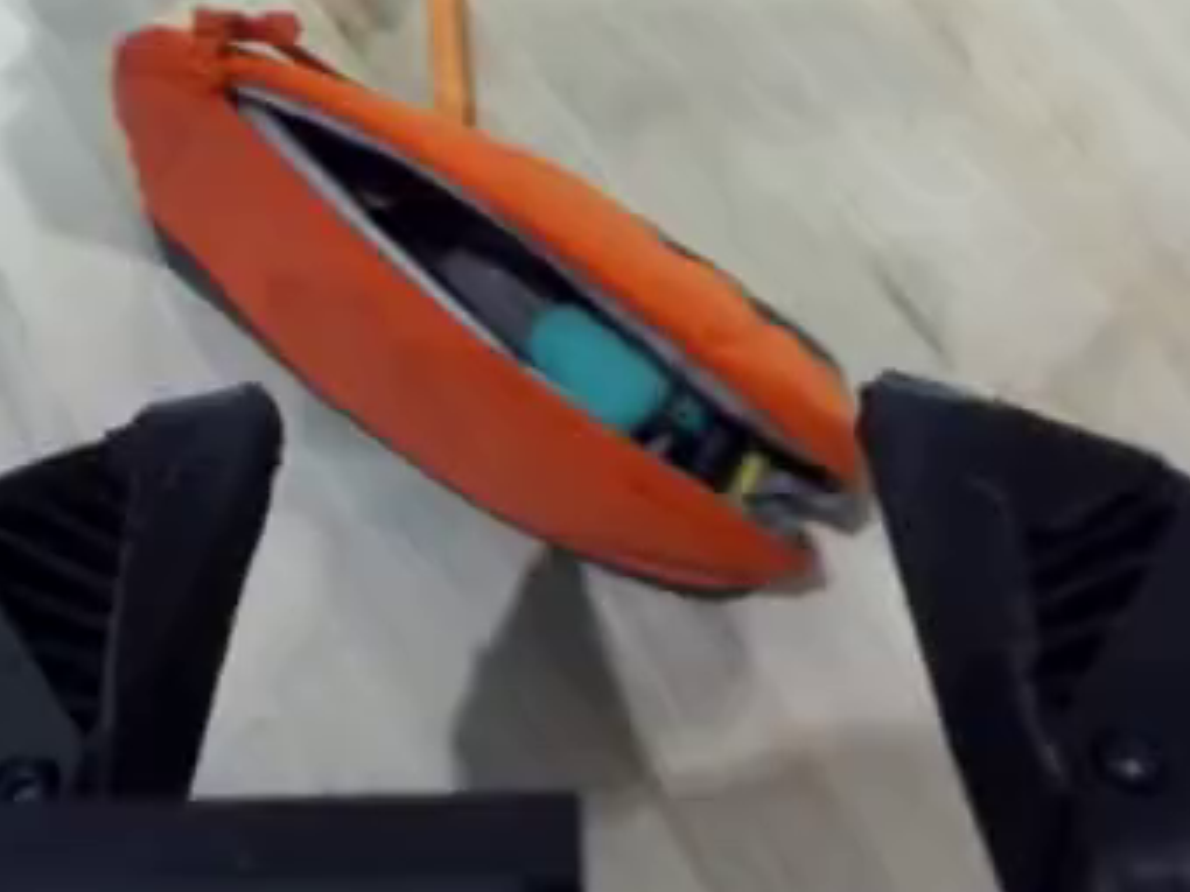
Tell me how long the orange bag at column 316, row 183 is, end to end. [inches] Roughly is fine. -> 9 in
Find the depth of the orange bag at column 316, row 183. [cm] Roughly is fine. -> 30 cm
